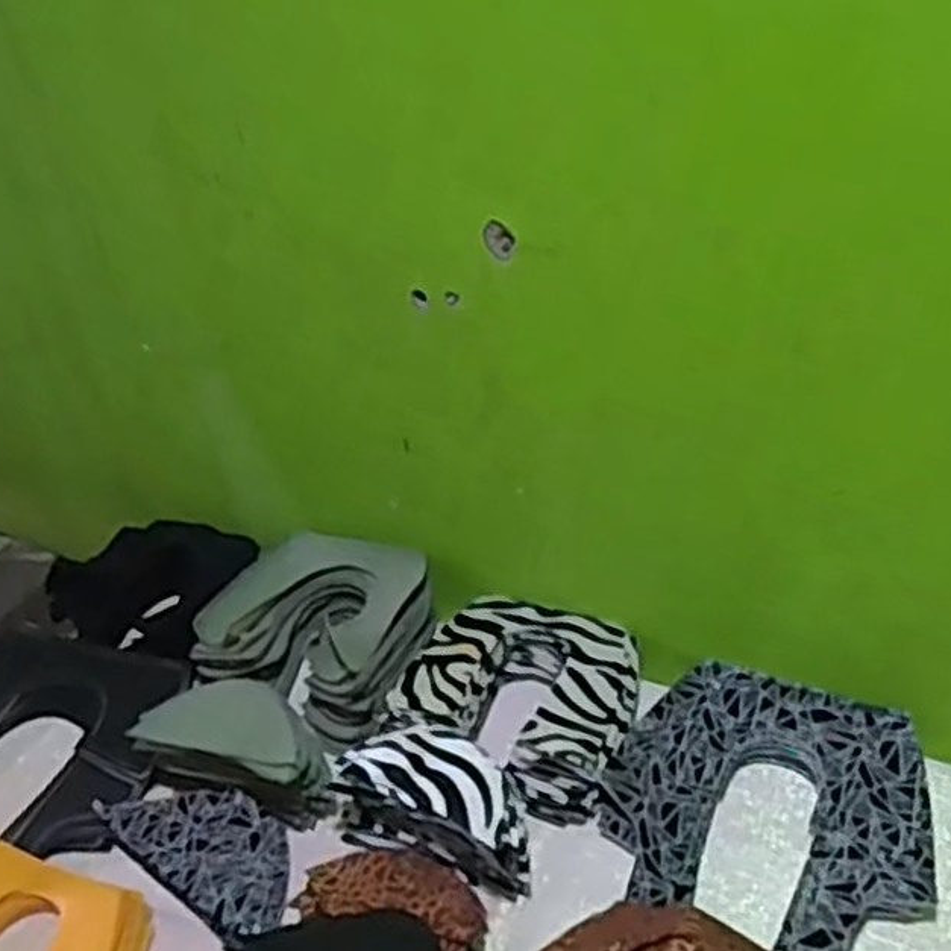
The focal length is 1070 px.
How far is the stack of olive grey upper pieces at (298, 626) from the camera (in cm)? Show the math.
Opposite edges: (425, 556), (325, 743)
True size ≈ 15.8 cm
Size in pixels = √((425 − 325)² + (743 − 556)²) = 212 px
Distance from the camera = focal length × true size ÷ size in pixels = 1070 × 15.8 ÷ 212 = 79.7 cm
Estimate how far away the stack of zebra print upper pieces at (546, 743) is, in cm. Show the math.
Opposite edges: (414, 655), (622, 743)
True size ≈ 15.8 cm
Size in pixels = √((622 − 414)² + (743 − 655)²) = 226 px
Distance from the camera = focal length × true size ÷ size in pixels = 1070 × 15.8 ÷ 226 = 74.8 cm
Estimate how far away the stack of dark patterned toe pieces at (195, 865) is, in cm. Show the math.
Opposite edges: (136, 799), (277, 927)
True size ≈ 12.1 cm
Size in pixels = √((277 − 136)² + (927 − 799)²) = 190 px
Distance from the camera = focal length × true size ÷ size in pixels = 1070 × 12.1 ÷ 190 = 68.1 cm
